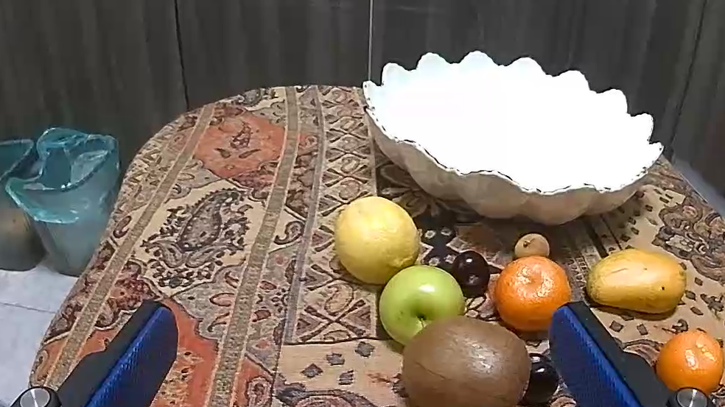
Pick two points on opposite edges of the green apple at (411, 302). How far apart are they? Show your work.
Physical size: about 4.7 cm
Edges: (379, 319), (455, 280)
Size in the image = sqrt((455 - 379)^2 + (319 - 280)^2) = 85 px
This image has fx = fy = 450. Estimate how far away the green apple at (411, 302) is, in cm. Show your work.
Distance = focal length * physical size / size in the image = 450 * 4.7 / 85 = 24.9 cm
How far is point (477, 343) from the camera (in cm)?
19.3
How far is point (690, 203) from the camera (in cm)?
37.2
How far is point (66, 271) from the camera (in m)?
0.896
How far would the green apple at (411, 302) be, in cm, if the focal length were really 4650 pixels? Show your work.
Distance = focal length * physical size / size in the image = 4650 * 4.7 / 85 = 257.1 cm
